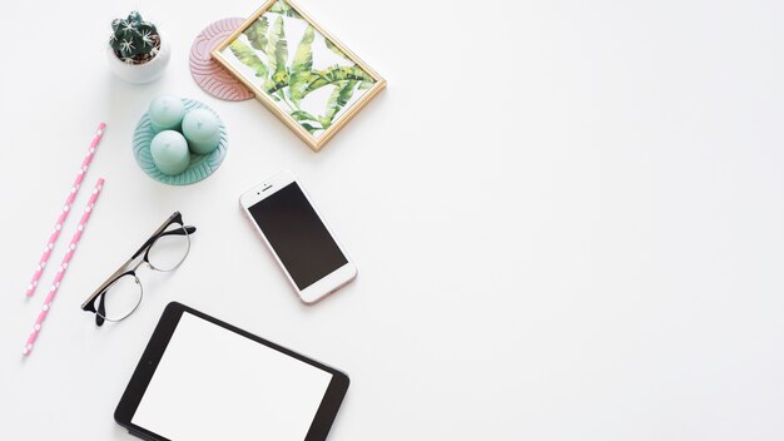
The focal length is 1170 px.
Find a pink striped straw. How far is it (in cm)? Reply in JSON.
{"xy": [63, 267], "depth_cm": 120.5}
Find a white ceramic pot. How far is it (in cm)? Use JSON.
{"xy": [144, 68], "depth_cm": 121.3}
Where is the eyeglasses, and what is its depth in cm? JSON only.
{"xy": [127, 278], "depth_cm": 121.1}
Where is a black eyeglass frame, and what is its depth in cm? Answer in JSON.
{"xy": [133, 267], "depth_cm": 121.1}
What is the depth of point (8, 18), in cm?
125.3
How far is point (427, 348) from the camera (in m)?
1.227
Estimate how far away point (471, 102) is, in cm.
128.4
